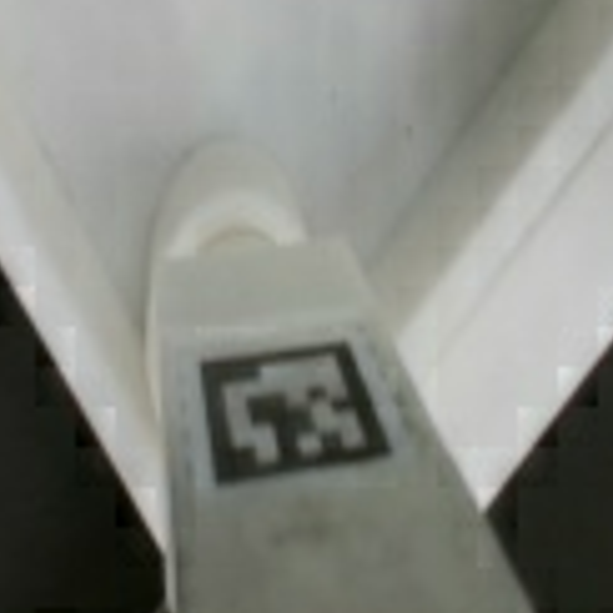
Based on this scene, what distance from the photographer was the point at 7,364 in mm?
166

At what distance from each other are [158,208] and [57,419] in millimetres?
35

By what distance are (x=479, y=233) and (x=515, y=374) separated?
0.058ft

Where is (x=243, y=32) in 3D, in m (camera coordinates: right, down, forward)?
(-0.013, -0.031, 0.159)

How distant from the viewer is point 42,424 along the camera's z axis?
170 mm

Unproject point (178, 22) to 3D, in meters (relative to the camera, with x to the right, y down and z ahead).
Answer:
(-0.026, -0.032, 0.157)

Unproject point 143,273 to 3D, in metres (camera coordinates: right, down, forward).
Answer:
(-0.034, -0.004, 0.163)

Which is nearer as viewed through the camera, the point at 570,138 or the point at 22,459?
the point at 570,138

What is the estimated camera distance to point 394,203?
6.69 inches

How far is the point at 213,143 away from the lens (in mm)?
160

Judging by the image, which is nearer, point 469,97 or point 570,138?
point 570,138

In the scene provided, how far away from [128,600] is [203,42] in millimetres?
74

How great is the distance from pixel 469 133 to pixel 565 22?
0.022 meters

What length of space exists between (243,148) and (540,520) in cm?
9.0

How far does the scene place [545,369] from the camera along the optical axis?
0.154 meters

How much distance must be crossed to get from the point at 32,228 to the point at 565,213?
3.78 inches

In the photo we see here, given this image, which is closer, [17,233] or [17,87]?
[17,233]

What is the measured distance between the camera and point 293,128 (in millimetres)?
164

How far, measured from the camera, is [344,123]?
0.165 meters

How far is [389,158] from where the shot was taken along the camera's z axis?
168 millimetres

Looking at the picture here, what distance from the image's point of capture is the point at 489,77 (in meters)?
0.169
